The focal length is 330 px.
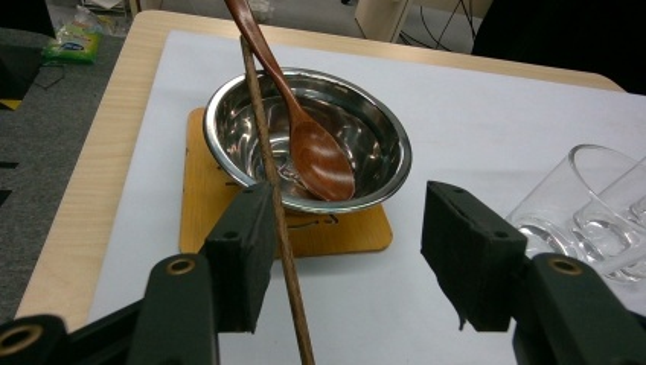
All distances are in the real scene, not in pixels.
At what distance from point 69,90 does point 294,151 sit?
1.307m

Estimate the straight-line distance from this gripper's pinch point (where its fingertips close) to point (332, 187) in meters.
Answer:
0.120

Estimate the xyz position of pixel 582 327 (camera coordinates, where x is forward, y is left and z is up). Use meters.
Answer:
(0.052, -0.041, -0.023)

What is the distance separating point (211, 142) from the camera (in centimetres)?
18.9

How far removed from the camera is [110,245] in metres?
0.189

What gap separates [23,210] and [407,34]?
7.069 feet

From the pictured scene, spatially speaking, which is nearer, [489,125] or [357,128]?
[357,128]

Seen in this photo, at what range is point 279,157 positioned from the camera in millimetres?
254

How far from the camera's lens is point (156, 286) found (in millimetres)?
59

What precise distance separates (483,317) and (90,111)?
4.447ft

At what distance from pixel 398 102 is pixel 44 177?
40.71 inches

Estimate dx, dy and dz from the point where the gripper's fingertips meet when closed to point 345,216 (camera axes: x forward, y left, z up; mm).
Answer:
(121, -7, -16)

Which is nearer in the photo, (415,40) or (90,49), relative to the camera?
(90,49)

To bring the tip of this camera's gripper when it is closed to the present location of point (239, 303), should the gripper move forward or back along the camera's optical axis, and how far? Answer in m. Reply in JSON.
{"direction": "back", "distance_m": 0.043}

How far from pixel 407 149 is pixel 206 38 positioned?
256 millimetres

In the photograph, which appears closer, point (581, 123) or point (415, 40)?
point (581, 123)

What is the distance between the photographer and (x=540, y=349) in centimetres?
6.3

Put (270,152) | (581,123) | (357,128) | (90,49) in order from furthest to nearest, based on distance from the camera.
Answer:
(90,49)
(581,123)
(357,128)
(270,152)

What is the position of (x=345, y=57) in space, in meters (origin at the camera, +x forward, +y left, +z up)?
(0.390, -0.027, 0.149)

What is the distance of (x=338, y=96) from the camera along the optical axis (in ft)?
0.859

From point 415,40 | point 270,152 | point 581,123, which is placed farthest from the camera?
point 415,40

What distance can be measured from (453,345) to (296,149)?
16.0 cm

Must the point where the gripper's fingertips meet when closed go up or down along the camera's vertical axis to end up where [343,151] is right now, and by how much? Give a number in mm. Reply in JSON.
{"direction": "up", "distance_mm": 33}

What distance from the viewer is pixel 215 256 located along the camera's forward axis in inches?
2.69

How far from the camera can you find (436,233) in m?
0.094

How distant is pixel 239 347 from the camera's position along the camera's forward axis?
6.69 inches

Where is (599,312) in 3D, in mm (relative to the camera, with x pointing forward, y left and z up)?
(55, -47, -22)
